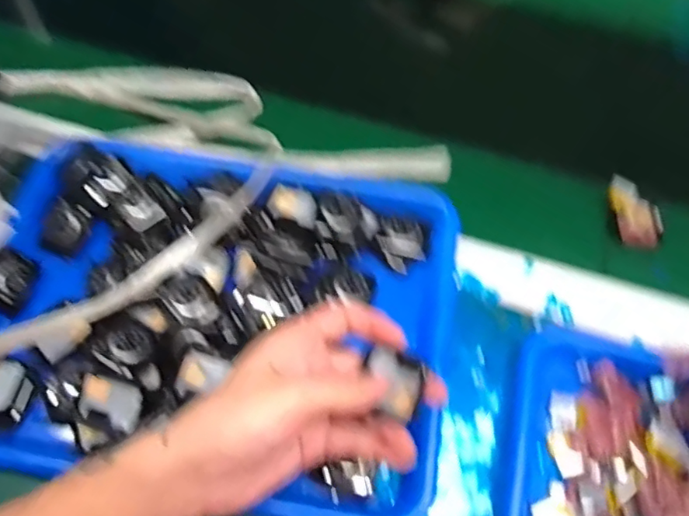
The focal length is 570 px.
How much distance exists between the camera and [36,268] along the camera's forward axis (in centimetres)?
41.8

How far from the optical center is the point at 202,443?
272 mm

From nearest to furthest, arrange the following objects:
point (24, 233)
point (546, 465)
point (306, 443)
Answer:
point (306, 443)
point (546, 465)
point (24, 233)

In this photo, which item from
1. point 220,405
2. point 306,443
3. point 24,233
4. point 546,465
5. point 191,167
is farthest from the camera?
point 191,167

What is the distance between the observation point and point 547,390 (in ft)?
1.295

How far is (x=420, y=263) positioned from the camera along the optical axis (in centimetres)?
43.0

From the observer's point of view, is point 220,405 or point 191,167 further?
point 191,167

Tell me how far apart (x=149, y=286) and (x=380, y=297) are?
164mm

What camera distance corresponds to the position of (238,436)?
10.76 inches

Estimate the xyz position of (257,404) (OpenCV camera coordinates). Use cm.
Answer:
(-4.2, 7.1, 27.5)

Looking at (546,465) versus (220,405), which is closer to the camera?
(220,405)

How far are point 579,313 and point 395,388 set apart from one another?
0.639 feet

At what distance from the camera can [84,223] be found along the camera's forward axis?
42.9 cm

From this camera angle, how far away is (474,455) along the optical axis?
381 mm

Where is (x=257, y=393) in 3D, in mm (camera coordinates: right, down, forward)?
(-42, 66, 276)

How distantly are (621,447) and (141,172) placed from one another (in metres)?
0.400

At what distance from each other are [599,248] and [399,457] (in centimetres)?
28.0

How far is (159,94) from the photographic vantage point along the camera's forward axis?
52.9 cm

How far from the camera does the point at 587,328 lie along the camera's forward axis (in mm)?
429

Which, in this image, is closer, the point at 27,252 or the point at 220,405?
the point at 220,405

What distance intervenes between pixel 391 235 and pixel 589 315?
0.526 ft

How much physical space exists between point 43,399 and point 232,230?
171 mm

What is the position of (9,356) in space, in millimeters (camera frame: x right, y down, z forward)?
(-219, 64, 367)
